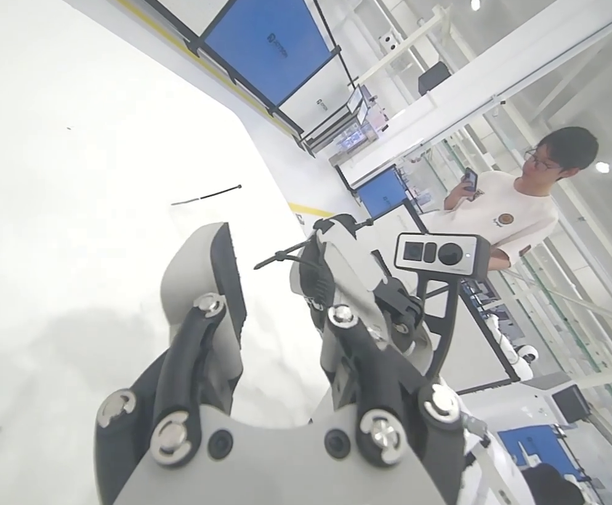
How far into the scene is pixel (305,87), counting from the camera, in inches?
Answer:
122.8 in.
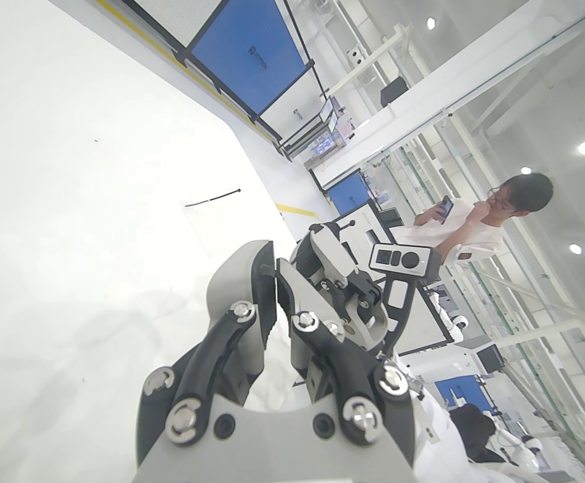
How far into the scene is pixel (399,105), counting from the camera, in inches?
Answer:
122.3 in.
